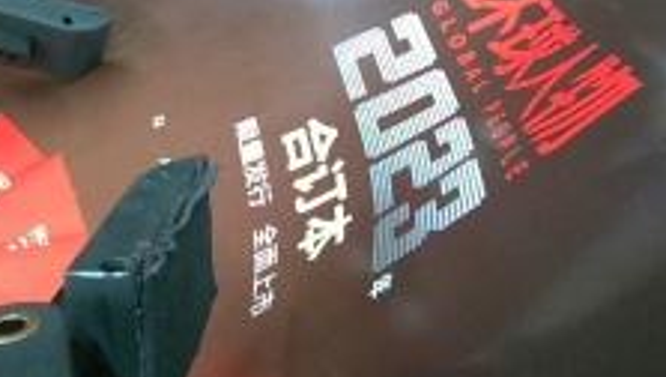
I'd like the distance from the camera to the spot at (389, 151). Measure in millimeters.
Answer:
Roughly 127 mm.
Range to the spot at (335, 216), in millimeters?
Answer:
Roughly 122 mm.
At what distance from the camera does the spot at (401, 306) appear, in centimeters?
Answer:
Roughly 9.9 cm.
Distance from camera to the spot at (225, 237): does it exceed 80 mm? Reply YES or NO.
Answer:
YES.
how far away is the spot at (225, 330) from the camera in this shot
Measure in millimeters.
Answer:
Roughly 117 mm.
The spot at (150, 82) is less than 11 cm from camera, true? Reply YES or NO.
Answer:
NO.
